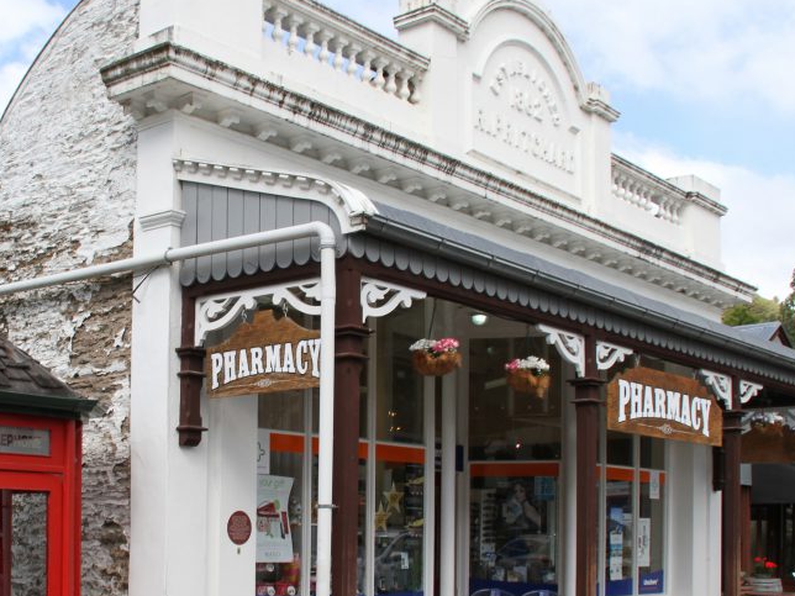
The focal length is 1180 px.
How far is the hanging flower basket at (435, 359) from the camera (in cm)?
889.8
